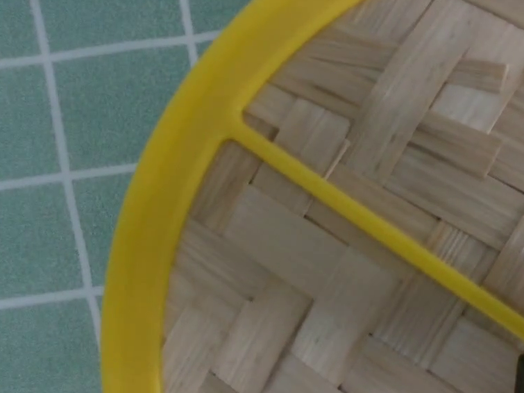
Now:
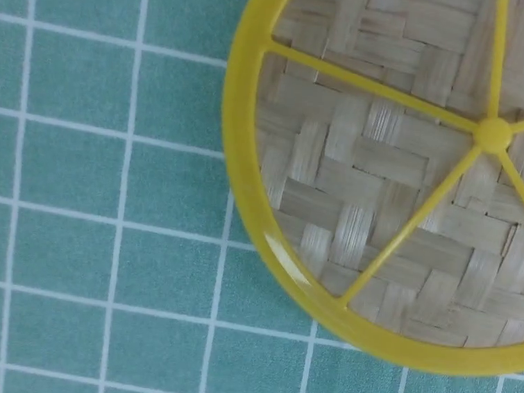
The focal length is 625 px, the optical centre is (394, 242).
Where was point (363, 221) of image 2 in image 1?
out of view
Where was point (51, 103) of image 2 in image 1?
out of view
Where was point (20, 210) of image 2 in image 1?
out of view
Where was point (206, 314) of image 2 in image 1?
out of view
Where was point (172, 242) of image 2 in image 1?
out of view
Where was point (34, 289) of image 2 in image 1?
out of view
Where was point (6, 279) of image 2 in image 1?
out of view
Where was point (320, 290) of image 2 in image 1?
out of view
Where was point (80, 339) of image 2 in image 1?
out of view
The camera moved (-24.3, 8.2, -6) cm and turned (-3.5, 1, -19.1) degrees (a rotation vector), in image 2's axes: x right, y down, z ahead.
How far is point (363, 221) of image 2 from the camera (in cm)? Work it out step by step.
Match in image 1: out of view, so can't triangulate
Depth by eye ≈ 26.9 cm
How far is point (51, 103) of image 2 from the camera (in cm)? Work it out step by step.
Match in image 1: out of view, so can't triangulate
Depth by eye ≈ 28.4 cm
